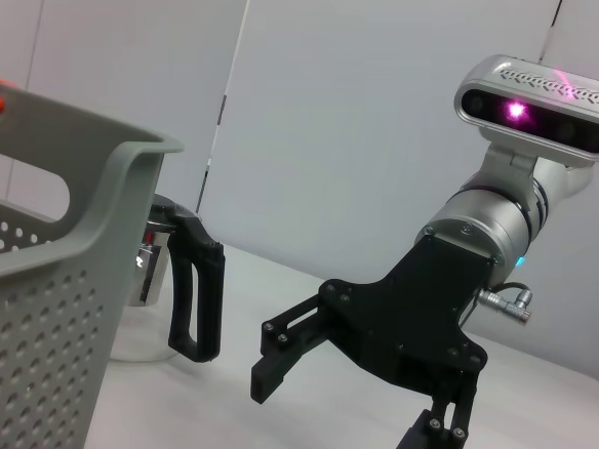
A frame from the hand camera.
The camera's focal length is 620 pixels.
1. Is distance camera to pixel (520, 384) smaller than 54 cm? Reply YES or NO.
NO
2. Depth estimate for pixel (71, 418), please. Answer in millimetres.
From the lens, pixel (71, 418) is about 276 mm away.
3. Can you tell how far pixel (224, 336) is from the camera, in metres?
Pixel (224, 336) appears at a camera distance of 0.583 m.
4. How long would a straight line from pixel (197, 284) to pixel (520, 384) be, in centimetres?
A straight line from pixel (197, 284) to pixel (520, 384) would be 39.5 cm long.
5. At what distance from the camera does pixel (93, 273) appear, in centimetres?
Relative to the camera, pixel (93, 273) sits at a depth of 25.0 cm.
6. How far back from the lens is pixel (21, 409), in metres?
The z-distance from the camera to pixel (21, 409) is 0.230 m.
